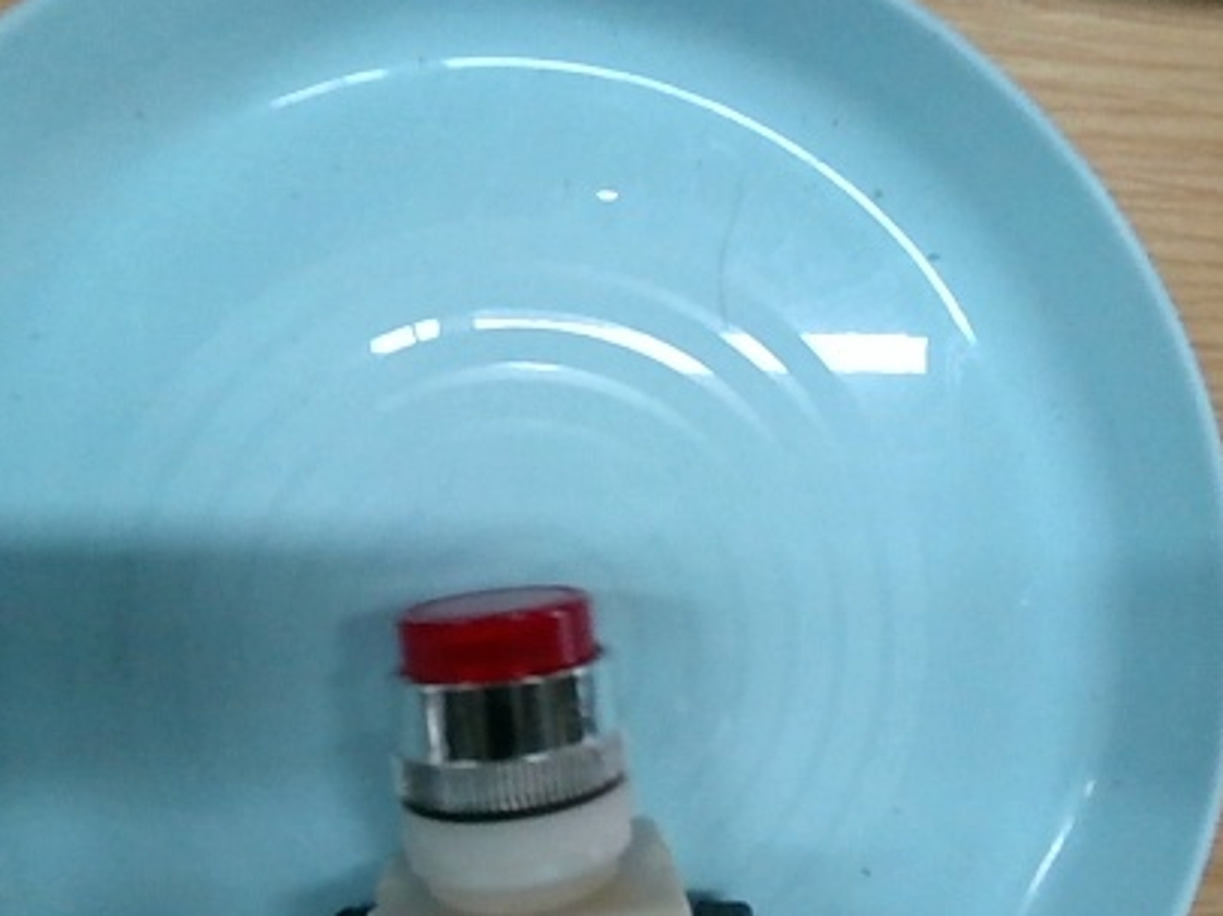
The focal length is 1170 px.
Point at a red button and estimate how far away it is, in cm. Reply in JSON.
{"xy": [474, 637], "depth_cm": 13.1}
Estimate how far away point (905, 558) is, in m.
0.16
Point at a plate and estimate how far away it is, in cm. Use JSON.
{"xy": [387, 242], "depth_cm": 14.7}
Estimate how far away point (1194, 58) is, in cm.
16.6
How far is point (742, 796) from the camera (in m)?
0.16
